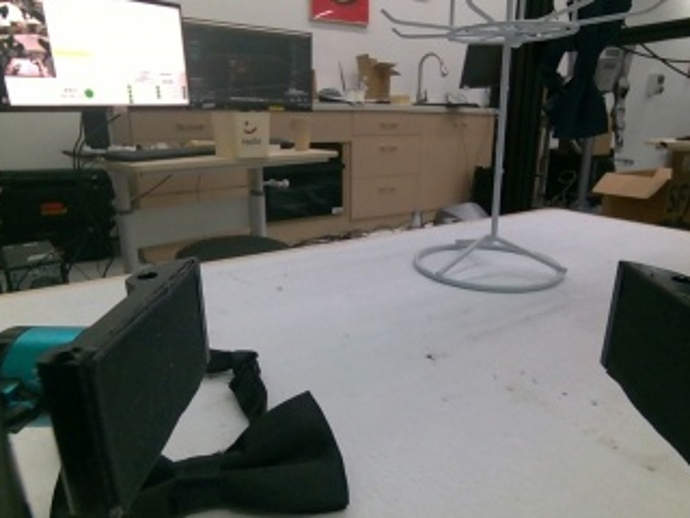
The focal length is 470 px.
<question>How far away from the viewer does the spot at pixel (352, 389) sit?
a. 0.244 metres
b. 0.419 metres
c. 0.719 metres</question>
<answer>a. 0.244 metres</answer>
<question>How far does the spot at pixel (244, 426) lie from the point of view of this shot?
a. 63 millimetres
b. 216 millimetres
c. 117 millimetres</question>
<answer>b. 216 millimetres</answer>
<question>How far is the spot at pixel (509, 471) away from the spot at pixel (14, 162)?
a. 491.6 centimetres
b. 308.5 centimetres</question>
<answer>b. 308.5 centimetres</answer>
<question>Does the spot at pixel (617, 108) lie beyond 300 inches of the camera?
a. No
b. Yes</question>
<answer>a. No</answer>
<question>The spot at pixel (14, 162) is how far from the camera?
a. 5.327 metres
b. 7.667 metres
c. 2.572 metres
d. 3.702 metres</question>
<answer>c. 2.572 metres</answer>
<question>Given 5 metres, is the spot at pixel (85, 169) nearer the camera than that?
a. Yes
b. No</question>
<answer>a. Yes</answer>
